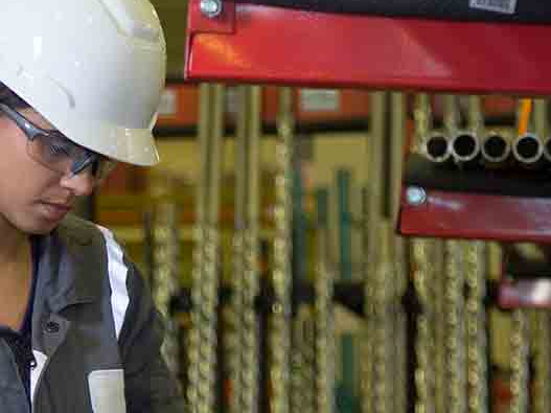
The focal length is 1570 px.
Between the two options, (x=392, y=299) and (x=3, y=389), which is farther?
(x=392, y=299)

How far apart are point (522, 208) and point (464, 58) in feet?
2.94

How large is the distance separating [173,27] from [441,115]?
10.9 m

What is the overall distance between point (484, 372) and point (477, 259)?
0.41 metres

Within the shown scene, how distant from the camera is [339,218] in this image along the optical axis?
674 cm

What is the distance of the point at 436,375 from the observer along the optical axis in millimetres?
5858

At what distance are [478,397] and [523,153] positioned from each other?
2.65m

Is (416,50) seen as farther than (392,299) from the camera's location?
No

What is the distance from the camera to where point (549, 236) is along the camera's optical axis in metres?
3.10

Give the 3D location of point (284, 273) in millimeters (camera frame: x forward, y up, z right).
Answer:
(5781, -246, 34)

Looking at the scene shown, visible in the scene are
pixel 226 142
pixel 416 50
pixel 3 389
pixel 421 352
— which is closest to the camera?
pixel 416 50

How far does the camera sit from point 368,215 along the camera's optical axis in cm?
582

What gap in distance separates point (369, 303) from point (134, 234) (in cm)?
411

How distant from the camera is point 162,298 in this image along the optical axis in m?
5.80

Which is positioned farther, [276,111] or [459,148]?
[276,111]

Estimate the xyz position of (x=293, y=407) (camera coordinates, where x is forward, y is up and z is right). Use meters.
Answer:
(5.98, -0.76, 0.07)

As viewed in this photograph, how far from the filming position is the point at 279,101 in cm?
601

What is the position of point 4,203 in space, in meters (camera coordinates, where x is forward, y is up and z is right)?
(2.79, 0.01, -0.48)

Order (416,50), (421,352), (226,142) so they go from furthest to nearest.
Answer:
(226,142), (421,352), (416,50)

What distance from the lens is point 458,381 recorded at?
223 inches

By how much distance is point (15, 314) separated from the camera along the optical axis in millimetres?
2932

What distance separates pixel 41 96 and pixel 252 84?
0.62 meters

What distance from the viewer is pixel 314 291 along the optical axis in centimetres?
586
